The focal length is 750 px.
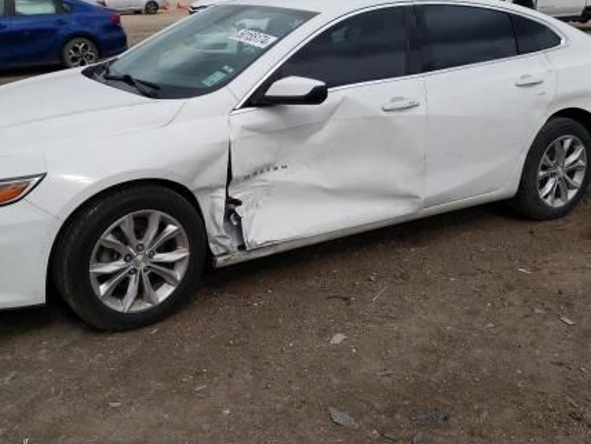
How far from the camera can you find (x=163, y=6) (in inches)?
1488

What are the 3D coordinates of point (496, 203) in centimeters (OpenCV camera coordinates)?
(146, -14, 550)

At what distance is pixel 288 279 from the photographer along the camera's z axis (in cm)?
435

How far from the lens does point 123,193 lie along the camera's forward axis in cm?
348

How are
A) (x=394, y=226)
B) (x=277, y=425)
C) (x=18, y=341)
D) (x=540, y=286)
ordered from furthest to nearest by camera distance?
(x=394, y=226) > (x=540, y=286) > (x=18, y=341) > (x=277, y=425)

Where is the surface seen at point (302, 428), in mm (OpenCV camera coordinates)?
(27, 817, 3034)

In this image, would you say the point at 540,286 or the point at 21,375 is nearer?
the point at 21,375

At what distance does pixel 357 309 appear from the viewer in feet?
13.1

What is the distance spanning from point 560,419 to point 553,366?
0.42 m

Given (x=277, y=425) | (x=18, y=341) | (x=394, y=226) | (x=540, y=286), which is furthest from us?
(x=394, y=226)

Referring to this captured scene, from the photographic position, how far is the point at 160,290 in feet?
12.4

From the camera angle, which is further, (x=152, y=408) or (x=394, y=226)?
(x=394, y=226)

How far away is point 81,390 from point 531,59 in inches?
135

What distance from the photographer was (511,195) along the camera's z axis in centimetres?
502

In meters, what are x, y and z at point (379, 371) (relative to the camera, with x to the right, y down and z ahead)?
(0.38, 0.67, 3.43)

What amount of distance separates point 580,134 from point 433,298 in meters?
1.86

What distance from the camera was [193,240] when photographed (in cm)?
373

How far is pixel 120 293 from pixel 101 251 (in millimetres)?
278

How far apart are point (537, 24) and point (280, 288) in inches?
100

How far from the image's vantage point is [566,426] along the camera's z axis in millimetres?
3072

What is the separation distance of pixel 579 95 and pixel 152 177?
3.07 m

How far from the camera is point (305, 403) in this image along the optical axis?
126 inches
